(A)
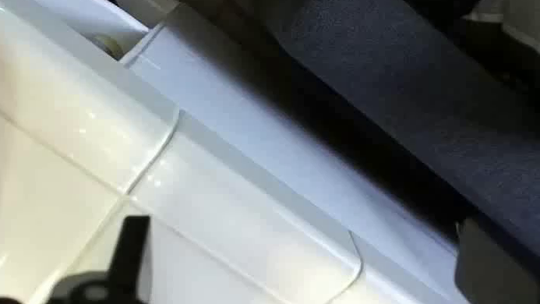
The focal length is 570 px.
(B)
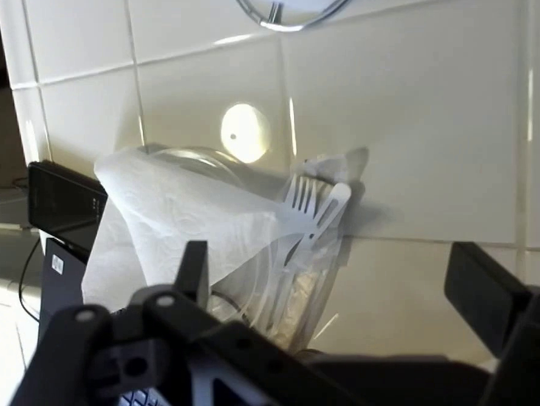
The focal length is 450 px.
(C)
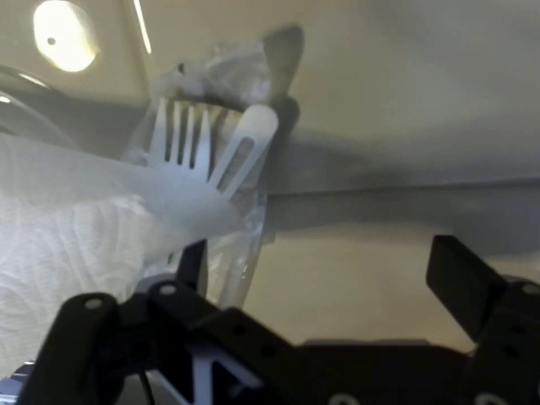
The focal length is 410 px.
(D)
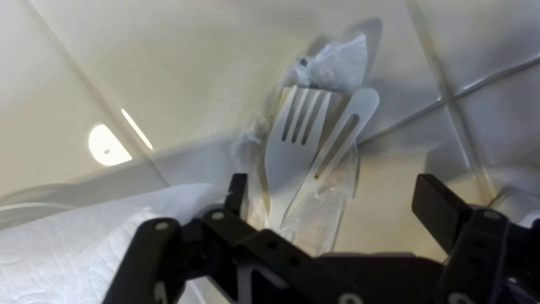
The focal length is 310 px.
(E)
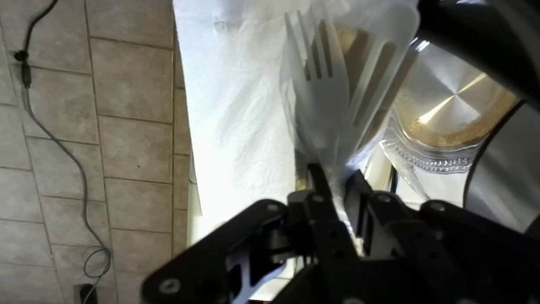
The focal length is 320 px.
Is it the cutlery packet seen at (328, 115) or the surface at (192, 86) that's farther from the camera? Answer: the surface at (192, 86)
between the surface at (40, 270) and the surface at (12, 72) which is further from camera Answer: the surface at (40, 270)
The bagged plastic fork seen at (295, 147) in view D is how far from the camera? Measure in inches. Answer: approx. 6.6 in
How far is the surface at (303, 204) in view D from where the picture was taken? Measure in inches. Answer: approx. 7.1 in
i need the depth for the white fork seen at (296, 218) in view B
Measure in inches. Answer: approx. 12.5 in
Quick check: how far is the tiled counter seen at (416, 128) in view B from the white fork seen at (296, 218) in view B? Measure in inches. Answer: approx. 3.9 in
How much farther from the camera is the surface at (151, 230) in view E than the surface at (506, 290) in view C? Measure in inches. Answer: 58.9 in
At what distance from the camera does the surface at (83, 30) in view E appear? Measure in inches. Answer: approx. 45.5 in
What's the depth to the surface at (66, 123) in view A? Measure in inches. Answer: approx. 13.5 in
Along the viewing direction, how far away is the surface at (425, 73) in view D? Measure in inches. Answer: approx. 6.0 in
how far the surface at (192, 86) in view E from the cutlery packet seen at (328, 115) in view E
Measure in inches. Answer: approx. 7.4 in
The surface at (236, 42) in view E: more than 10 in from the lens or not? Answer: yes
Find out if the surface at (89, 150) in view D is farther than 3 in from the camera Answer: yes
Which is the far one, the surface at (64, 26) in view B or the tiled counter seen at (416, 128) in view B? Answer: the surface at (64, 26) in view B
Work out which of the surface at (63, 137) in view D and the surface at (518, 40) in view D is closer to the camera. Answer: the surface at (518, 40) in view D
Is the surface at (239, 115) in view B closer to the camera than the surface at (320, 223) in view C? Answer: no
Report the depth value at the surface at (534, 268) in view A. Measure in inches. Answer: approx. 5.3 in
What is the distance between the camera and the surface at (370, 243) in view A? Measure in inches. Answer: approx. 17.7 in
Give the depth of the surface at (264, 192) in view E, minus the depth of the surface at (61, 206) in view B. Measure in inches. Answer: -4.2 in
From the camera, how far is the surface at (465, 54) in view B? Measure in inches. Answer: approx. 11.0 in
